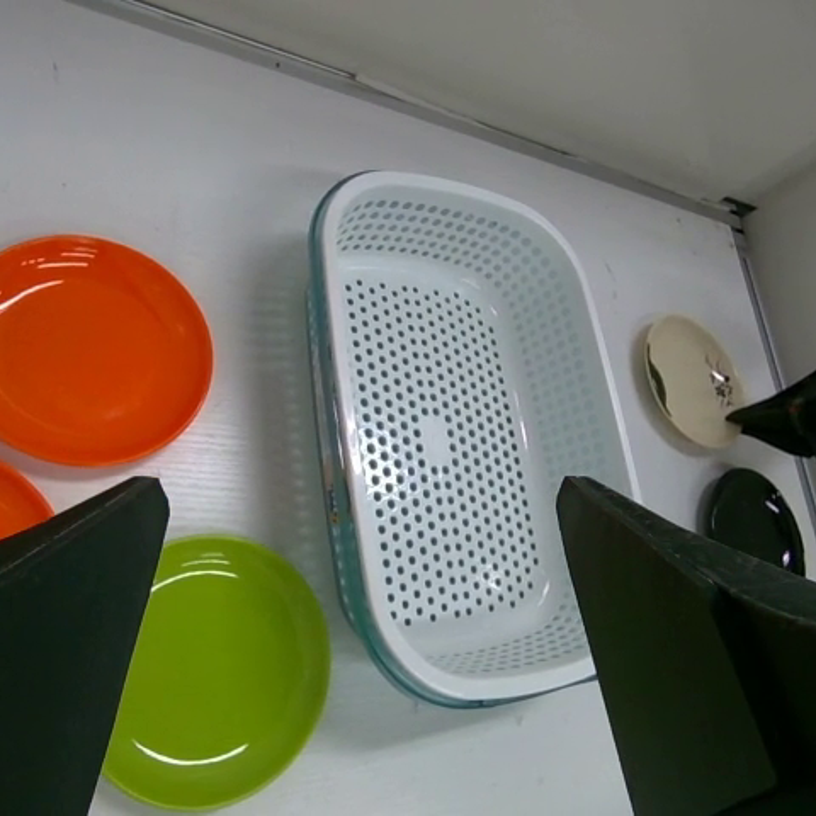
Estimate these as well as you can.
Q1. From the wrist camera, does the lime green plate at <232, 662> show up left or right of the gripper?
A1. Left, no doubt.

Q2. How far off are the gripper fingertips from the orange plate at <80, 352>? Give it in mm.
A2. About 322 mm straight-line.

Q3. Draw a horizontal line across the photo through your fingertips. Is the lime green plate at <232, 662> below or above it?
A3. In the photo, the lime green plate at <232, 662> is below the fingertips.

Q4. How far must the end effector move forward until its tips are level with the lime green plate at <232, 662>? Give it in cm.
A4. Close to 5 cm.

